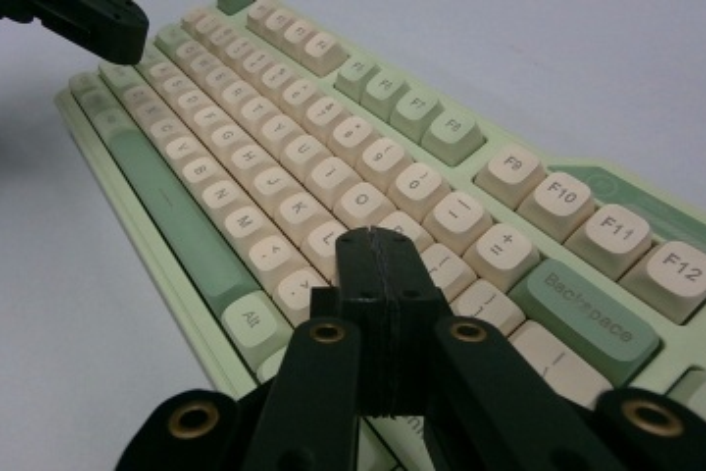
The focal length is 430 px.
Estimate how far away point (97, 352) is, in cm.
16.9
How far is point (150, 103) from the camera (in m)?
0.214
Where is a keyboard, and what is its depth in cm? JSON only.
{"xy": [265, 142], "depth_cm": 18.6}
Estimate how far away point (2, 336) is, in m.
0.180
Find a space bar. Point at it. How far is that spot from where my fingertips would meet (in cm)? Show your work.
Where the fingertips would meet: pixel (366, 260), depth ≈ 11.2 cm
Space bar: pixel (222, 279), depth ≈ 14.8 cm
Ahead = object depth − fingertip depth = 14.8 − 11.2 = 3.6 cm
Right of the fingertips ≈ -4.7 cm
Down from the fingertips ≈ 0.9 cm
Straight-line distance = √(ahead² + right² + down²) = √(3.6² + (-4.7)² + 0.9²) = 6.0 cm
